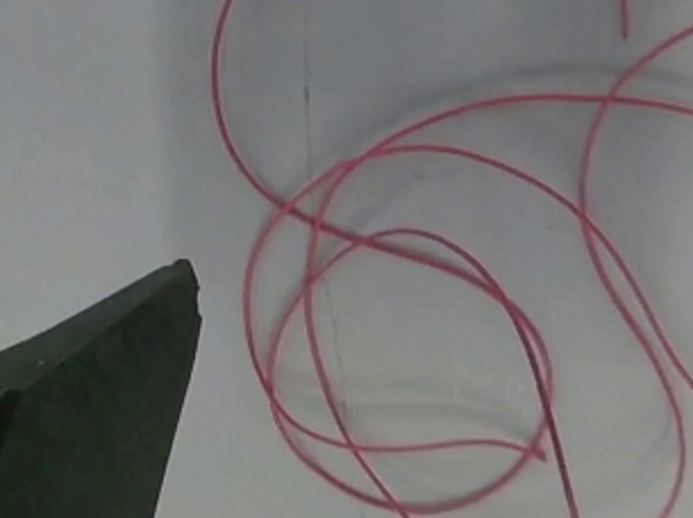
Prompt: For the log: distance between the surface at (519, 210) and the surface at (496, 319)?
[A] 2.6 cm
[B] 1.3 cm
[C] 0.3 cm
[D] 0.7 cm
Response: [A]

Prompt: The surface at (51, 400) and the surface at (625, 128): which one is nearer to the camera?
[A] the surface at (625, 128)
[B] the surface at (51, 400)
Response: [B]

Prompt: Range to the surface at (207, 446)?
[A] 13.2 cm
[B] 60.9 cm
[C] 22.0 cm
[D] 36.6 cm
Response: [C]

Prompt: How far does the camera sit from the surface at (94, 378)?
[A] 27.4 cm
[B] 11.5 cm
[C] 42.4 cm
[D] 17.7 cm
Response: [B]

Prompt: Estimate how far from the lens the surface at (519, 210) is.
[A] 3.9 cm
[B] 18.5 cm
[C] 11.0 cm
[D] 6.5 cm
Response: [B]

